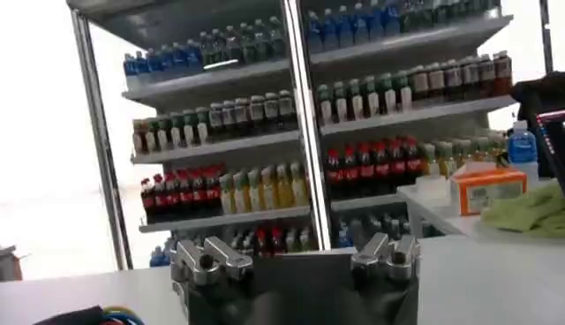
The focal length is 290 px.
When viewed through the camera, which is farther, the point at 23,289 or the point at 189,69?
the point at 189,69

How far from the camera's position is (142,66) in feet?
4.987

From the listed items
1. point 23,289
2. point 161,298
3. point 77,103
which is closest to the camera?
point 161,298

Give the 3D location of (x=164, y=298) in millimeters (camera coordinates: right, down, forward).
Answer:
(-219, 234, 525)

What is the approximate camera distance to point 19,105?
227.0 cm

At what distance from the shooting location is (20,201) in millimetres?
2349

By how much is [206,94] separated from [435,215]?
4.339 ft

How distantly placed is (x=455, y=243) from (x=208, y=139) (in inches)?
47.03

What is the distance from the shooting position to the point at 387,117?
4.299 ft

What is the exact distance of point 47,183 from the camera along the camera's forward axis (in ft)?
7.547

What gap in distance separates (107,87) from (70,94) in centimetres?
32.7

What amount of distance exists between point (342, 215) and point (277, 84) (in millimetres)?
802

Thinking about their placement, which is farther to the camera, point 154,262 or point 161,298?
point 154,262

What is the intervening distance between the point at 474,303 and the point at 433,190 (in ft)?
2.246

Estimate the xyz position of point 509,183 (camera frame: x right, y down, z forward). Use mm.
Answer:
(532, 36, 687)

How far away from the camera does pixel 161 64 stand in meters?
1.513

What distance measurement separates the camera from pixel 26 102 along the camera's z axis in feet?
7.416

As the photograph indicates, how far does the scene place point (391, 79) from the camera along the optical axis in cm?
133.1

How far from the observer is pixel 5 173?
7.690ft

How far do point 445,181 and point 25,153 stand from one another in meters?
2.937

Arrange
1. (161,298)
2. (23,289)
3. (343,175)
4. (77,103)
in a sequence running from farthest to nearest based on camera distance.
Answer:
(77,103) > (343,175) > (23,289) > (161,298)

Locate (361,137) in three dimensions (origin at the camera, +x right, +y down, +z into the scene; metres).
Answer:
(0.415, -0.169, 1.608)

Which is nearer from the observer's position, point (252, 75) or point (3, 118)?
point (252, 75)
